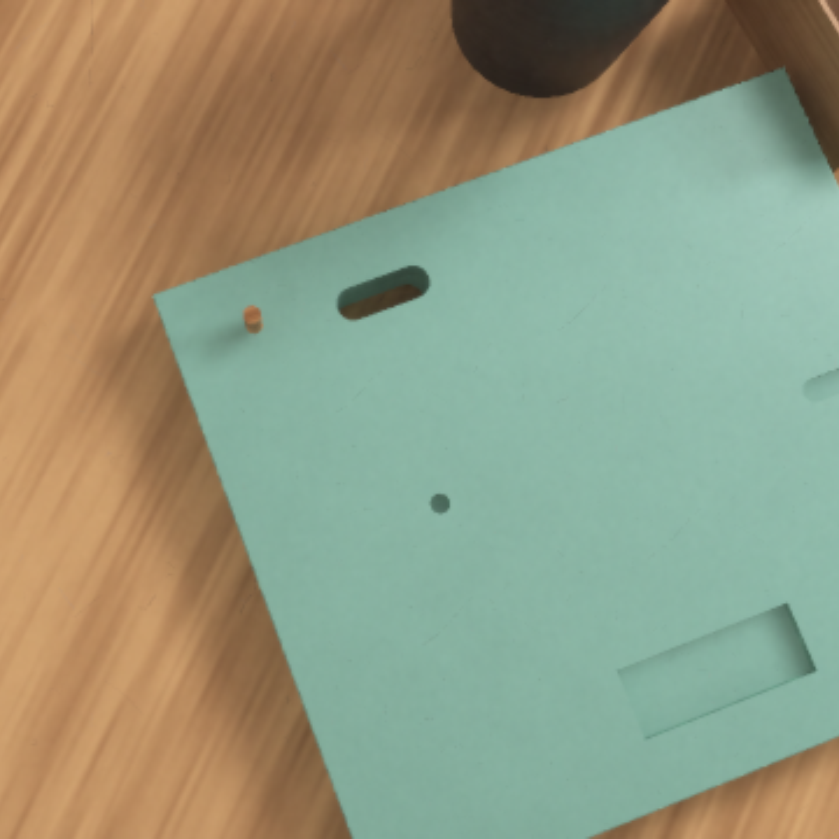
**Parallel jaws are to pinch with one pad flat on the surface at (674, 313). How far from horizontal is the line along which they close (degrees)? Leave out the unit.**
90

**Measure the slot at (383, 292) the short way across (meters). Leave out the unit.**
0.010

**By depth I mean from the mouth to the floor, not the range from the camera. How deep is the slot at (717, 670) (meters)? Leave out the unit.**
0.004

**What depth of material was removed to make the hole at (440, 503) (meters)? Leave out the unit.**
0.003

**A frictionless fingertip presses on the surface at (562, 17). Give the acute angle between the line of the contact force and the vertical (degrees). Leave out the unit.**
83

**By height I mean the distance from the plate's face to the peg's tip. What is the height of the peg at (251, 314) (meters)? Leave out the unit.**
0.013

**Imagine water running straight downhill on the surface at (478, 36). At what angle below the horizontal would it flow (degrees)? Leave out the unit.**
83

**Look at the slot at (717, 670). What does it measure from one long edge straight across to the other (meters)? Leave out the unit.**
0.021

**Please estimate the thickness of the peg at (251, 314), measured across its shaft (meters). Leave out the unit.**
0.005

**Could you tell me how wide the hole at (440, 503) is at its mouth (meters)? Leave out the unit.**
0.006

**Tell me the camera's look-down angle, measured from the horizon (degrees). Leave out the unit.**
80

